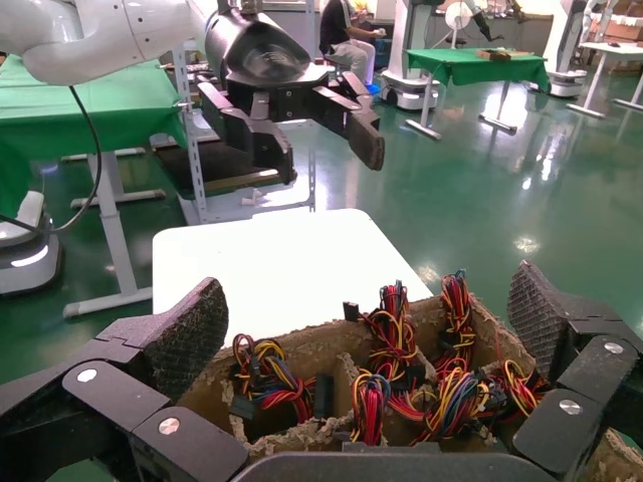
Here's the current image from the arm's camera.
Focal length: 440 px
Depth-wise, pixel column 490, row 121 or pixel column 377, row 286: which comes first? Pixel column 377, row 286
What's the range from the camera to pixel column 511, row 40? About 444 cm
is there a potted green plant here Nope
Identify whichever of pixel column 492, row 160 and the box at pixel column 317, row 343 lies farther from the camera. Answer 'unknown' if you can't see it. Pixel column 492, row 160
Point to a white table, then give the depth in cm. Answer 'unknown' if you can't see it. column 270, row 261, 97 cm
